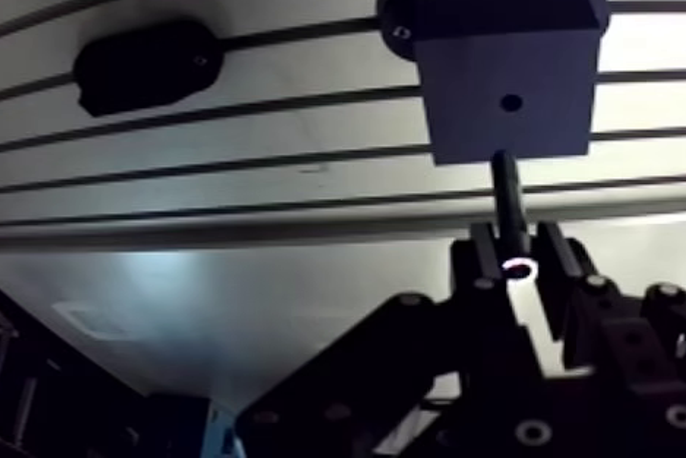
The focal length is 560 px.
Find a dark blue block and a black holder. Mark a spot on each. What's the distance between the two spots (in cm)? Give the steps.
Dark blue block: at (508, 53), depth: about 21.5 cm
Black holder: at (144, 66), depth: about 28.6 cm
Gap in the image plane: about 19.0 cm
Depth gap = 28.6 - 21.5 = 7.1 cm
Total distance = sqrt(gap in the image plane^2 + depth gap^2) = sqrt(19.0^2 + 7.1^2) = 20.3 cm
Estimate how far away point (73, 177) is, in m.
0.392
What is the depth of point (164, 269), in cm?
47.2
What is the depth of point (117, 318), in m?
0.570
